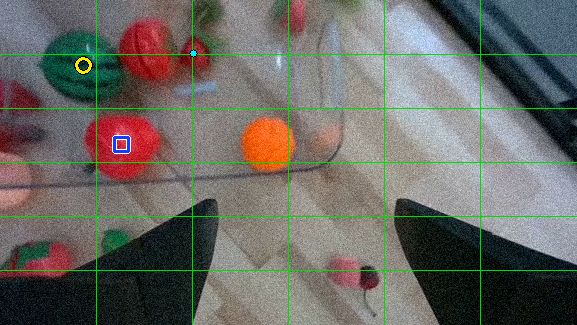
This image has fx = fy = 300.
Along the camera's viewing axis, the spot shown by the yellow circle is 242 millimetres out.
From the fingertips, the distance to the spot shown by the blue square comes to 202 millimetres.
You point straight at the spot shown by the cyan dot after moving 103 millimetres left and 54 millimetres up.
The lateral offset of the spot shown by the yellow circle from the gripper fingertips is 181 millimetres left.
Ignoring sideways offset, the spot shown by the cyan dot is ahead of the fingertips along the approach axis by 211 millimetres.
